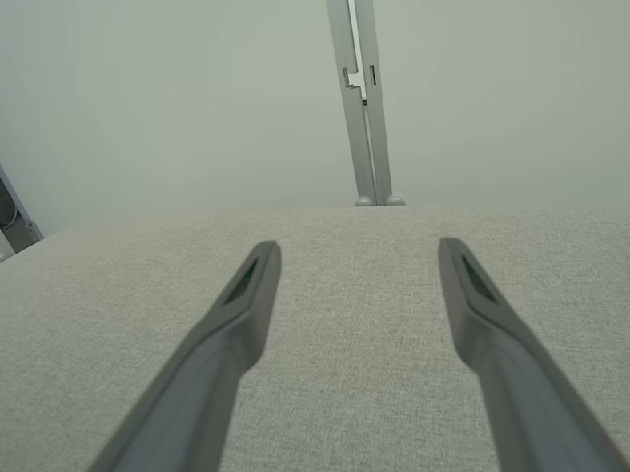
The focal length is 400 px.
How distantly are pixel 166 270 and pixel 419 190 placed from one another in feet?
1.786

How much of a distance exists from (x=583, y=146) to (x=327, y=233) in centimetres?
53.5

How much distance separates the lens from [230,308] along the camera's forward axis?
8.8cm

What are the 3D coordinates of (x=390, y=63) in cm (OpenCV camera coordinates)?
(13.8, -31.5, 70.1)

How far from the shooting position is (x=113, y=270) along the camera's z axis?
1.540ft

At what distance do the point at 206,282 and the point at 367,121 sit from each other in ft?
1.657

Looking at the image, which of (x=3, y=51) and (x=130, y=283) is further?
(x=3, y=51)

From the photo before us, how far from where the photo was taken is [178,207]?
3.376 feet

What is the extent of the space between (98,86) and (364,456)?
997 millimetres

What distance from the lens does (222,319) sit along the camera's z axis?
8.5 cm

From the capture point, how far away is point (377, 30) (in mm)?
682

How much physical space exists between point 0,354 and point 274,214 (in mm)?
313

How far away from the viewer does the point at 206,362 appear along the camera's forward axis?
0.075 metres

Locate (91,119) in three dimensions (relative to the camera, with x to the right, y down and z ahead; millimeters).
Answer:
(-540, -283, 980)

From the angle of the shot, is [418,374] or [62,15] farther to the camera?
[62,15]

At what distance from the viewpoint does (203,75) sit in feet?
2.721

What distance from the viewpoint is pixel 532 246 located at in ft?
1.135

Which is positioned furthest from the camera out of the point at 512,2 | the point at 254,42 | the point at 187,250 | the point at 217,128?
the point at 217,128

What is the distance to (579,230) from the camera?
1.179ft

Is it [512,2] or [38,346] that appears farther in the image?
[512,2]

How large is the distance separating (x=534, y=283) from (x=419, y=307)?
0.094 m

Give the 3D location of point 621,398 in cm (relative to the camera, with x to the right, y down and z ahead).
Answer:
(17.2, 9.2, 20.9)

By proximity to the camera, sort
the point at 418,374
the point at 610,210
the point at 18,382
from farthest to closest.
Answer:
the point at 610,210 → the point at 18,382 → the point at 418,374
